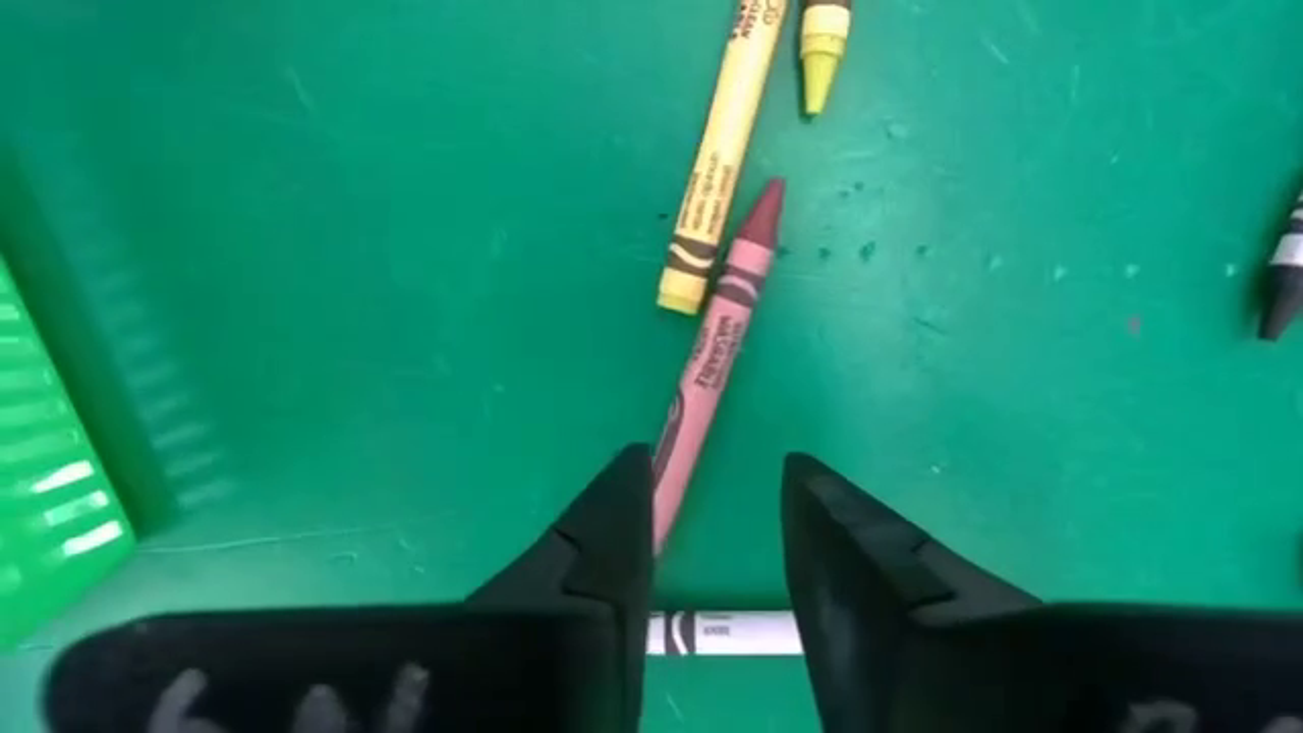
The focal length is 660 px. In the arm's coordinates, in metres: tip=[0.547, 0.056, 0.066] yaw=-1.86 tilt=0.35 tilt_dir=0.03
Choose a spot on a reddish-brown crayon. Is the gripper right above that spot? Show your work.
Reddish-brown crayon: pixel (717, 336)
Going straight down, the gripper lands at: (727, 452)
Offset right in the picture ≈ -0.002 m
Offset up in the picture ≈ 0.024 m
Picture right, in the arm's axes = (cos(yaw), sin(yaw)) = (cos(-1.86), sin(-1.86)) = (-0.285, -0.958)
Picture up, in the arm's axes = (-sin(yaw), cos(yaw)) = (0.958, -0.285)
Move = offset right × picture right + offset up × picture up = -0.002 × (-0.285, -0.958) + 0.024 × (0.958, -0.285) = (0.024, -0.005) m
New position = tip + move = (0.547, 0.056) + (0.024, -0.005) = (0.571, 0.051) m
Length of the move = √(0.024² + (-0.005)²) = 0.025 m
Lined up (within 0.02 m)? 0.025 ≥ 0.02, so no
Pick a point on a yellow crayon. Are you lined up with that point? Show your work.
Yellow crayon: pixel (721, 161)
Going straight down, the gripper lands at: (727, 452)
Offset right in the picture ≈ -0.001 m
Offset up in the picture ≈ 0.057 m
Picture right, in the arm's axes = (cos(yaw), sin(yaw)) = (cos(-1.86), sin(-1.86)) = (-0.285, -0.958)
Picture up, in the arm's axes = (-sin(yaw), cos(yaw)) = (0.958, -0.285)
Move = offset right × picture right + offset up × picture up = -0.001 × (-0.285, -0.958) + 0.057 × (0.958, -0.285) = (0.055, -0.015) m
New position = tip + move = (0.547, 0.056) + (0.055, -0.015) = (0.602, 0.041) m
Length of the move = √(0.055² + (-0.015)²) = 0.057 m
Lined up (within 0.02 m)? 0.057 ≥ 0.02, so no
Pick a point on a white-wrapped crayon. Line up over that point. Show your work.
White-wrapped crayon: pixel (721, 636)
Going straight down, the gripper lands at: (727, 452)
Offset right in the picture ≈ 0.000 m
Offset up in the picture ≈ -0.038 m
Picture right, in the arm's axes = (cos(yaw), sin(yaw)) = (cos(-1.86), sin(-1.86)) = (-0.285, -0.958)
Picture up, in the arm's axes = (-sin(yaw), cos(yaw)) = (0.958, -0.285)
Move = offset right × picture right + offset up × picture up = 0.000 × (-0.285, -0.958) + (-0.038) × (0.958, -0.285) = (-0.036, 0.011) m
New position = tip + move = (0.547, 0.056) + (-0.036, 0.011) = (0.511, 0.067) m
Length of the move = √((-0.036)² + 0.011²) = 0.038 m
Lined up before moving (within 0.02 m)? 0.038 ≥ 0.02, so no
